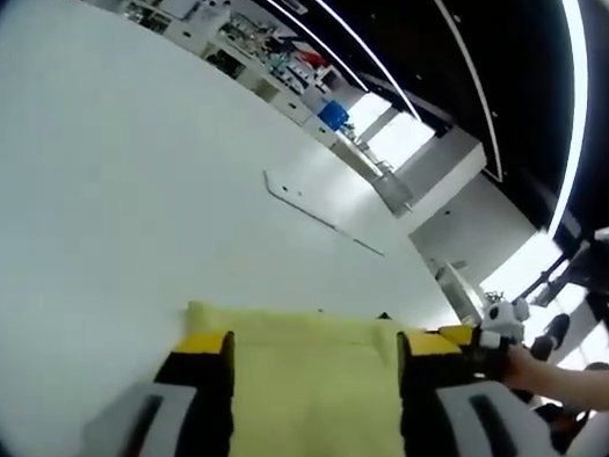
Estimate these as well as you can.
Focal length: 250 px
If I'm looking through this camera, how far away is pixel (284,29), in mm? roughly 4832 mm
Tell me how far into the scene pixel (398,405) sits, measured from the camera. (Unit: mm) roughly 165 mm
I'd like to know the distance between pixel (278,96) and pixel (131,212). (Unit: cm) roughly 215.5 cm
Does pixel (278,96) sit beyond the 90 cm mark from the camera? yes
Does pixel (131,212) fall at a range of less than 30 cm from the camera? yes
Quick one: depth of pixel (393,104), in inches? roughly 227.1 in
